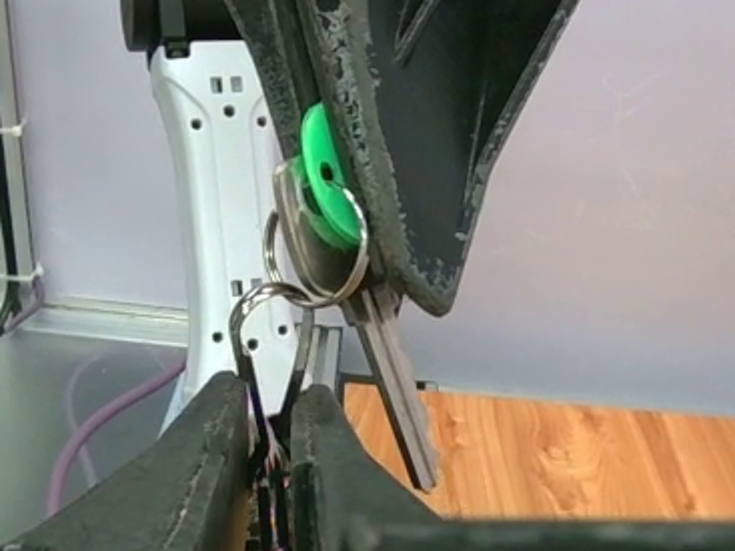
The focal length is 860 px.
Depth of the surface at (449,177) from the viewer? -> Roughly 132 mm.
Need the closer of the surface at (353,205) and the surface at (57,139) to the camera. -> The surface at (353,205).
Please report the distance between the lens and the surface at (563,79). -> Roughly 682 mm.
Estimate depth: the surface at (437,379). -> Roughly 819 mm.
distance camera the surface at (203,459) -> Roughly 100 mm.
